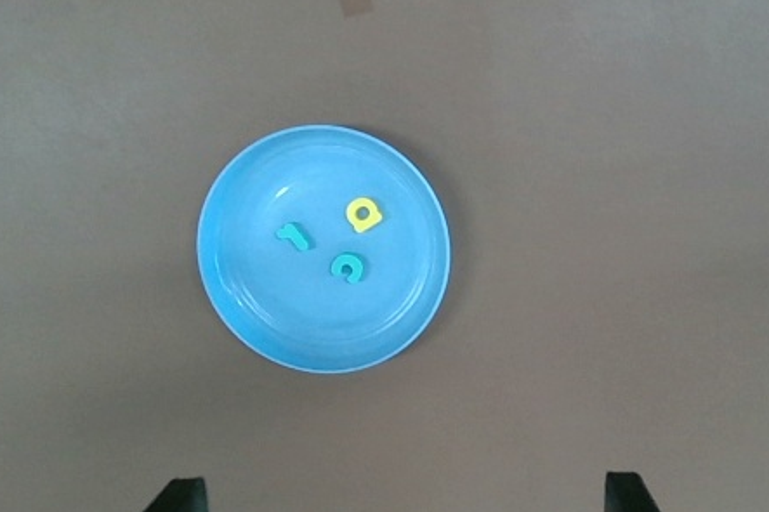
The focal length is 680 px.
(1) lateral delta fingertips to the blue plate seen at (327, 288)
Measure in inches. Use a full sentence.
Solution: The lateral move that lines the hand up with the blue plate seen at (327, 288) is 3.6 inches left.
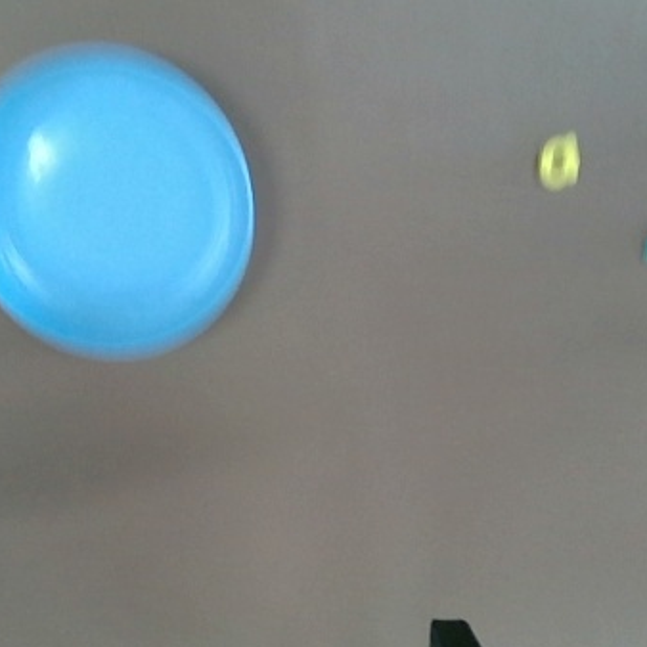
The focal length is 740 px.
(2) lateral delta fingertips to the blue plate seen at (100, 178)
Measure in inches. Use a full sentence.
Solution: The lateral move that lines the hand up with the blue plate seen at (100, 178) is 3.9 inches left.
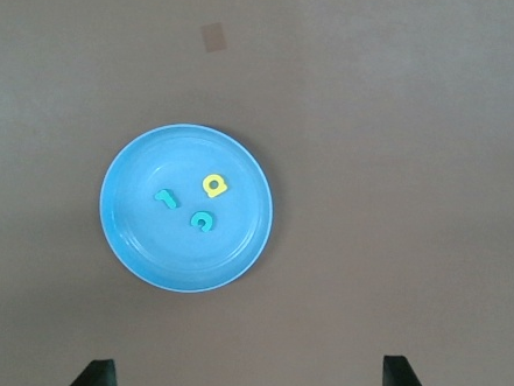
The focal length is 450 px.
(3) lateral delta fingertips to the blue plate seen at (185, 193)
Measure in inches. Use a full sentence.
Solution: The lateral move that lines the hand up with the blue plate seen at (185, 193) is 4.0 inches left.
